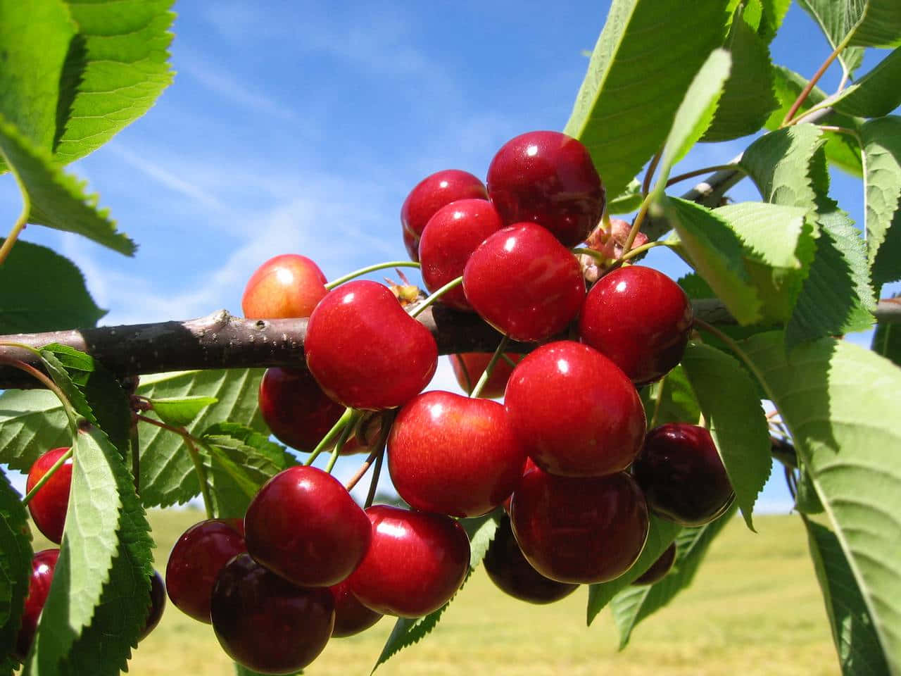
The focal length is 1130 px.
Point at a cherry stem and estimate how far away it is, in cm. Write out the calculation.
Pixel: (370, 270)
Edge pixels: (325, 285), (415, 261)
Size in pixels = √((415 - 325)² + (285 - 261)²) = 93 px
Physical size ≈ 2.2 cm
Depth = focal length · physical size / size in pixels = 1130 · 2.2 / 93 = 26.7 cm
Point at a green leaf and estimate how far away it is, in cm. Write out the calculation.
Pixel: (733, 420)
Edge pixels: (705, 346), (752, 528)
Size in pixels = √((752 - 705)² + (528 - 346)²) = 188 px
Physical size ≈ 3.5 cm
Depth = focal length · physical size / size in pixels = 1130 · 3.5 / 188 = 21.0 cm
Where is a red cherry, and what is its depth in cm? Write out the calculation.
Pixel: (574, 411)
Edge pixels: (520, 362), (631, 460)
Size in pixels = √((631 - 520)² + (460 - 362)²) = 148 px
Physical size ≈ 2.5 cm
Depth = focal length · physical size / size in pixels = 1130 · 2.5 / 148 = 19.1 cm
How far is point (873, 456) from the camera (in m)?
0.184
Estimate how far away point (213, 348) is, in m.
0.222
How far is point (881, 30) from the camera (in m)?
0.260
